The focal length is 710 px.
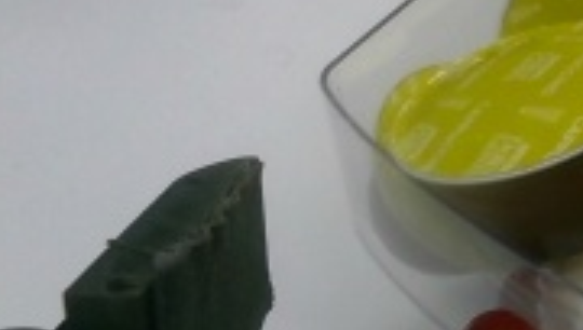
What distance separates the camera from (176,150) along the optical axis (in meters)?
0.353

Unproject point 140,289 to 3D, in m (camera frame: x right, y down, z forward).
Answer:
(-0.014, 0.012, 0.070)

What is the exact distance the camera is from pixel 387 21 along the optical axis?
0.157 m

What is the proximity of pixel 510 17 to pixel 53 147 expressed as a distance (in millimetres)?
249

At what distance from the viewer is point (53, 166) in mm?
349

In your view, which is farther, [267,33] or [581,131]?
[267,33]

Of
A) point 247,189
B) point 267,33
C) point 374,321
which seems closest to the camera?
point 247,189

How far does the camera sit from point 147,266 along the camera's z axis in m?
0.074

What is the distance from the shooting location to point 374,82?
0.511 feet

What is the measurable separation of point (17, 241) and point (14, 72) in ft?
0.396

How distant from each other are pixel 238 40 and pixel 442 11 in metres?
0.262

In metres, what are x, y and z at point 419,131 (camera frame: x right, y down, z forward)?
(0.025, -0.007, 0.135)

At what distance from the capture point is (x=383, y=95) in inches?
6.09

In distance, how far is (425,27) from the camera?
16.4 centimetres

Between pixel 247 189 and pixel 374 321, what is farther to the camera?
pixel 374 321

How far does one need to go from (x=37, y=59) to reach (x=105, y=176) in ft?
0.341

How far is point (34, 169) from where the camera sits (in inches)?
13.72

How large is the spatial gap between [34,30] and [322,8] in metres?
0.164

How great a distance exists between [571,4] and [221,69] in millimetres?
250

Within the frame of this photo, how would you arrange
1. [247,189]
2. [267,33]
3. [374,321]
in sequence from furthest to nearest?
1. [267,33]
2. [374,321]
3. [247,189]

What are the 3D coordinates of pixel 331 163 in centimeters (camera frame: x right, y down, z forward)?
(2.1, -0.1, 34.2)

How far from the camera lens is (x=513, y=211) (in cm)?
11.9
